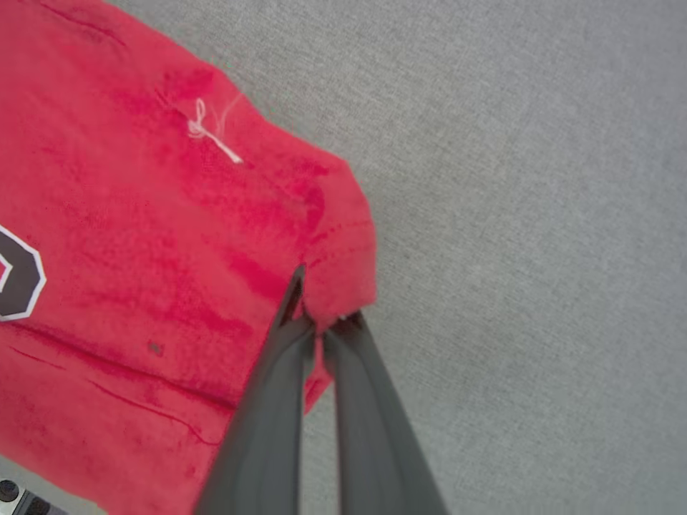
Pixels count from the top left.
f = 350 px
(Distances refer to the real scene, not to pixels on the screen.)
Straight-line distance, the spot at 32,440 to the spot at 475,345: 23.7 centimetres.
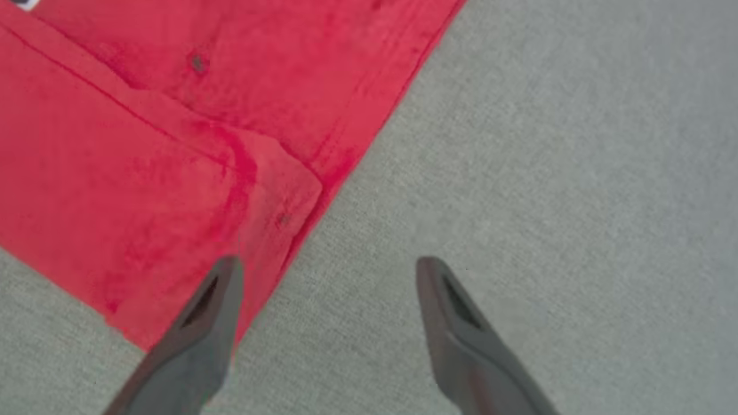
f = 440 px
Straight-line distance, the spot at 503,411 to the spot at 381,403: 14.2 centimetres.
